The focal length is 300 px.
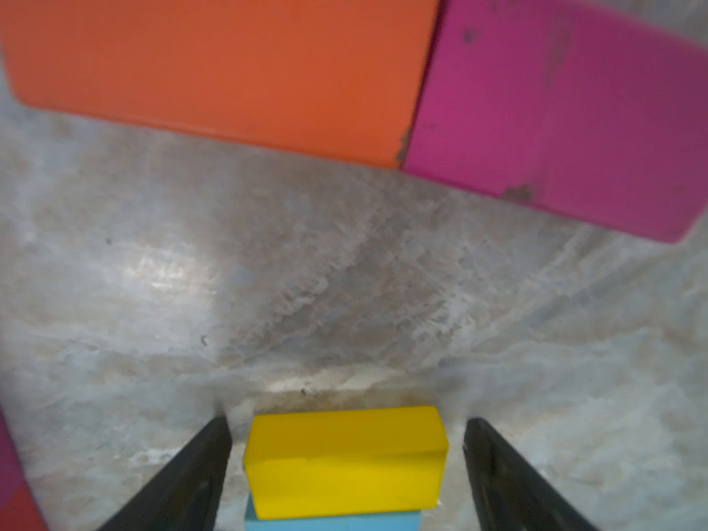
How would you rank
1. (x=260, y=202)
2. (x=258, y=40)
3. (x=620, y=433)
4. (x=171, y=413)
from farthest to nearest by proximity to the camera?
(x=620, y=433), (x=171, y=413), (x=260, y=202), (x=258, y=40)

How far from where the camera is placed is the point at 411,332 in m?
0.09

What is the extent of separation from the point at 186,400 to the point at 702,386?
0.577ft

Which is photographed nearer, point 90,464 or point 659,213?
point 659,213

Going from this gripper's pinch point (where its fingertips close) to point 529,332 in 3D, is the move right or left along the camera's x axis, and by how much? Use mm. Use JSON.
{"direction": "right", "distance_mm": 53}

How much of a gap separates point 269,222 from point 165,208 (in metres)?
0.02

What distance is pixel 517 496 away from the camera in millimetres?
65

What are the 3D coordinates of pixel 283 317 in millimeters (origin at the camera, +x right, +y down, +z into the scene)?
(-20, 13, 82)

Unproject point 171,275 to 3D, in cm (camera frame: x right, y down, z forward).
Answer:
(-4.6, 0.2, 7.4)

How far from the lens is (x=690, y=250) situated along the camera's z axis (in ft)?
0.27

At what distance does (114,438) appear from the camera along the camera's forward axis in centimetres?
9.6

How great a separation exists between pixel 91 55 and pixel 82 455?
0.12 meters

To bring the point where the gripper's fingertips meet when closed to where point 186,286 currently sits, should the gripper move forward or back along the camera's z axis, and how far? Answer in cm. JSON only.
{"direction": "back", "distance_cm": 1.9}

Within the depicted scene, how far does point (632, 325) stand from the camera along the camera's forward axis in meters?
0.09

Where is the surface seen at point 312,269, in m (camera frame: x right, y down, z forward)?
(-0.011, 0.001, 0.076)

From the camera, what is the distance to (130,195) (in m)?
0.07

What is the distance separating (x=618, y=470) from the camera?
12.3cm

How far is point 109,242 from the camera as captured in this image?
2.75 inches

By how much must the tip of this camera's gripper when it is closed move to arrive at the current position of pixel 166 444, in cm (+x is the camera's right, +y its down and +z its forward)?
(-6.3, 0.5, 0.3)

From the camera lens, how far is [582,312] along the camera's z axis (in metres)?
0.09

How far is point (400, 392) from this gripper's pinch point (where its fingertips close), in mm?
19

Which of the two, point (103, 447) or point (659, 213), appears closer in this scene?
point (659, 213)

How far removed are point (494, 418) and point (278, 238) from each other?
94mm

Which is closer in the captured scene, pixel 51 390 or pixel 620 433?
pixel 51 390

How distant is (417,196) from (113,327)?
85mm

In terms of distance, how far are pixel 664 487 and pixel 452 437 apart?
10.9 cm

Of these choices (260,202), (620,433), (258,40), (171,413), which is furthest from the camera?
(620,433)
